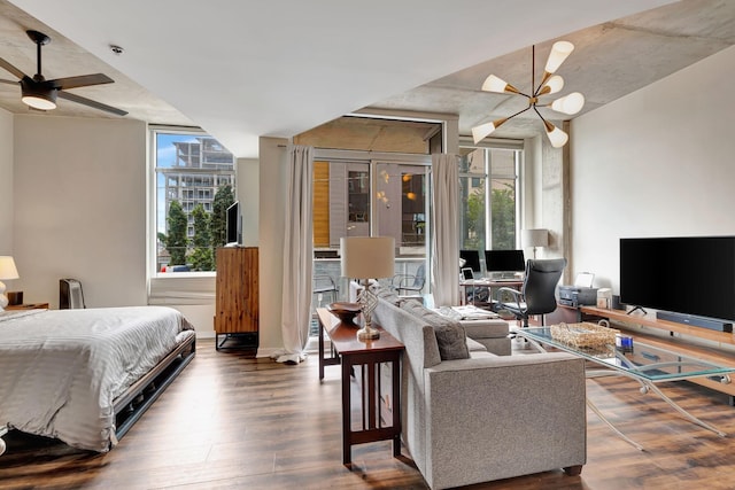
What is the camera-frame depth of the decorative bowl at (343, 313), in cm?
296.3
